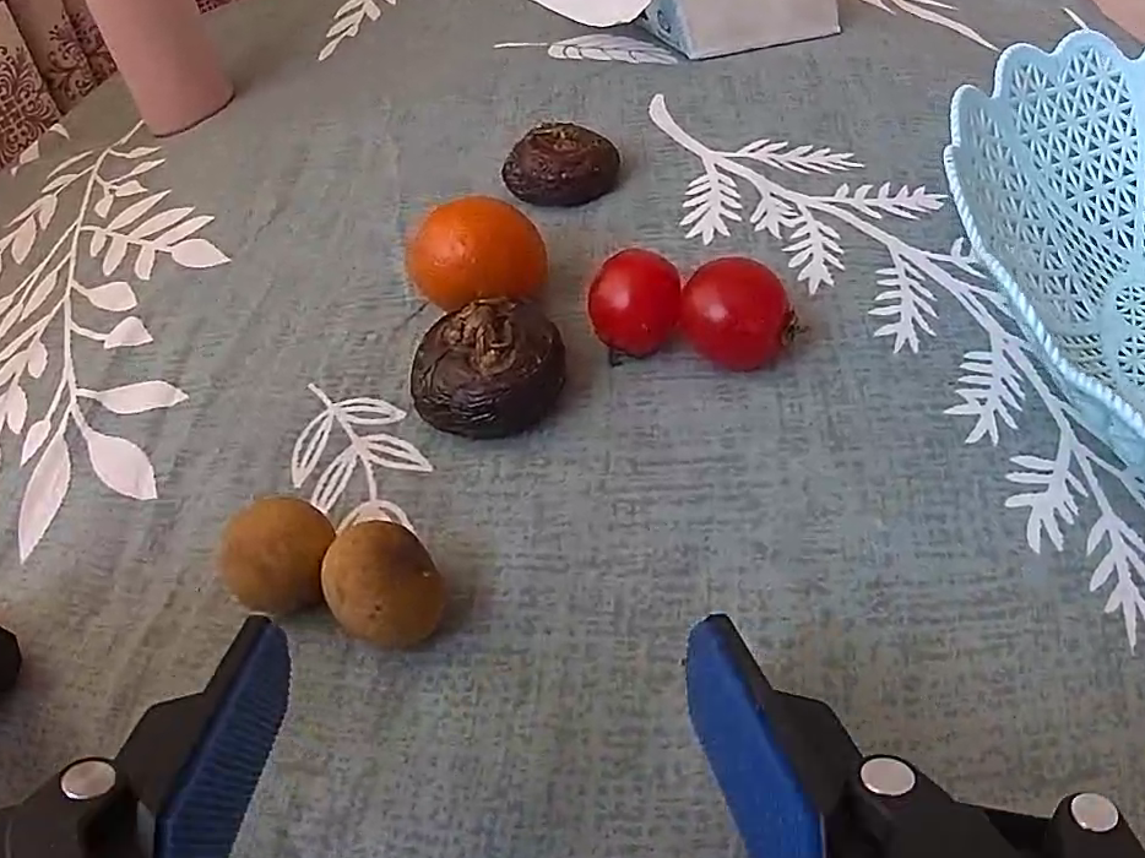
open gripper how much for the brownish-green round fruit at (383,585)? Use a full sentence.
The real-world width of the brownish-green round fruit at (383,585) is close to 0.024 metres.
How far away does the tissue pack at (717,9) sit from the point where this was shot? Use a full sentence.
The camera is separated from the tissue pack at (717,9) by 0.299 metres.
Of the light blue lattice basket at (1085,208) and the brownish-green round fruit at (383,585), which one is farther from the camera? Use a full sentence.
Between the brownish-green round fruit at (383,585) and the light blue lattice basket at (1085,208), the one lying at greater depth is the light blue lattice basket.
